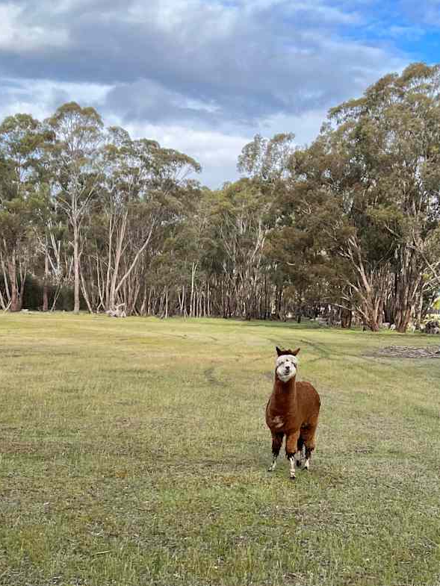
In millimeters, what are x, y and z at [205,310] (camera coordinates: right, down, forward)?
(-1561, 2247, 80123)

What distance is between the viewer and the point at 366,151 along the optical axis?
131 ft

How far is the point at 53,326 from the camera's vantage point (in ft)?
98.7

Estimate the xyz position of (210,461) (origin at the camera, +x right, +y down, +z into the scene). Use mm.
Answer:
(-100, 1671, 6710)

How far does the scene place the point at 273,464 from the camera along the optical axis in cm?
639

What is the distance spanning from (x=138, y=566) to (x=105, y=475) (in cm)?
221

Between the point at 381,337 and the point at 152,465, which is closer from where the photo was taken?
the point at 152,465

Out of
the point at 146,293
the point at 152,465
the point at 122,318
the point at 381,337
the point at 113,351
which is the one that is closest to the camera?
the point at 152,465

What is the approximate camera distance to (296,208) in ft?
150

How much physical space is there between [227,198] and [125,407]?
52322mm

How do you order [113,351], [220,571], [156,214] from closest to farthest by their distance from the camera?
[220,571] < [113,351] < [156,214]

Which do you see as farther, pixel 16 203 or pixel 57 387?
pixel 16 203

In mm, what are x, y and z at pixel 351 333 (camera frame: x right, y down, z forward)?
(6845, 2130, 35898)

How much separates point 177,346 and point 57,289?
48.1 metres

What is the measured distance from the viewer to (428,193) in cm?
3849

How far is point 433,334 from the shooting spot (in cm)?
3843

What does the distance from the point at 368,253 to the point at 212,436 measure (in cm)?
3638

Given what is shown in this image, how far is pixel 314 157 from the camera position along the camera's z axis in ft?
141

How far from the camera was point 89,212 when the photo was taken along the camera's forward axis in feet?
176

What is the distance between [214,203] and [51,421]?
53.1m

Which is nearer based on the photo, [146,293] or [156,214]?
[156,214]

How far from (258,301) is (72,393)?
58.6m

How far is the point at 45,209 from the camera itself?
52.9m
